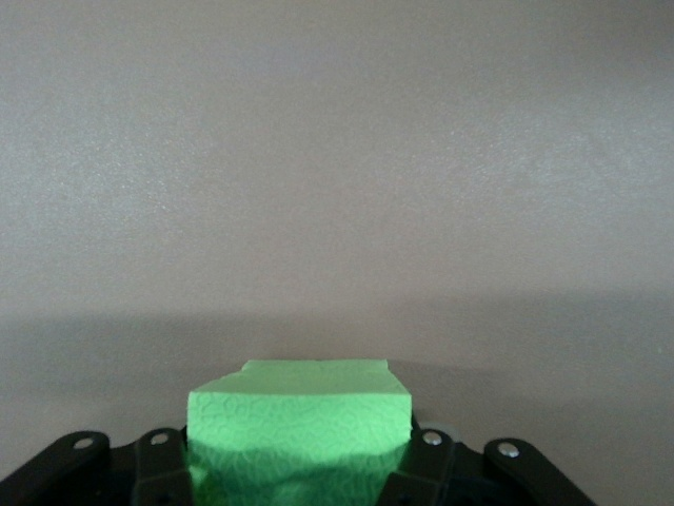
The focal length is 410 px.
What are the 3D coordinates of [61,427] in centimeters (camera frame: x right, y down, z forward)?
(-11.4, 7.0, 16.6)

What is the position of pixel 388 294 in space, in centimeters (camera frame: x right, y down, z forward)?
(1.9, 1.5, 16.3)

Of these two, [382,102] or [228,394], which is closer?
[228,394]

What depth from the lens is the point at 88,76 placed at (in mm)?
161

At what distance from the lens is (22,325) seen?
16.4cm

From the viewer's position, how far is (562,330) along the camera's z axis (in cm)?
16.4

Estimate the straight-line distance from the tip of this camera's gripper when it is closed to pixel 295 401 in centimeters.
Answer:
6.4

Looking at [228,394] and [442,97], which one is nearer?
[228,394]

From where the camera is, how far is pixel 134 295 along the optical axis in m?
0.164

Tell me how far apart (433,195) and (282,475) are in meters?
0.112

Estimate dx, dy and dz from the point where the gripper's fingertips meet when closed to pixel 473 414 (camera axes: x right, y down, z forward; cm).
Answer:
(6.4, 0.1, 0.0)

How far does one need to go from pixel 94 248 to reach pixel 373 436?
13.2 cm

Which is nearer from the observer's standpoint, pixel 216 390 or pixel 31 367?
pixel 216 390

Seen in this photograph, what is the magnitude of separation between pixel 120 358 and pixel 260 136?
10.6cm

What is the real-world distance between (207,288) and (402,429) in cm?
9.6

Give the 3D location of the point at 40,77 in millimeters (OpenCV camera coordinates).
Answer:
(-119, -72, 161)

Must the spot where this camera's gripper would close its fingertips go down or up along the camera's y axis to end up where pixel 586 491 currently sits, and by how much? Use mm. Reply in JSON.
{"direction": "down", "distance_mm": 33}

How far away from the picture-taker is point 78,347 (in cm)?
16.5

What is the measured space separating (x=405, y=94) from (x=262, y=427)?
0.428 ft

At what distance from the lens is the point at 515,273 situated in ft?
0.536

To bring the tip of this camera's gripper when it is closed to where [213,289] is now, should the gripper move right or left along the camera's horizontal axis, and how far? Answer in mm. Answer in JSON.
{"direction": "left", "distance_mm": 41}

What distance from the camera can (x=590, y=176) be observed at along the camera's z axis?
162 mm

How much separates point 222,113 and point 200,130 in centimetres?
1.1

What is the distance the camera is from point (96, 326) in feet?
0.539

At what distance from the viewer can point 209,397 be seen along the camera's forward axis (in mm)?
106
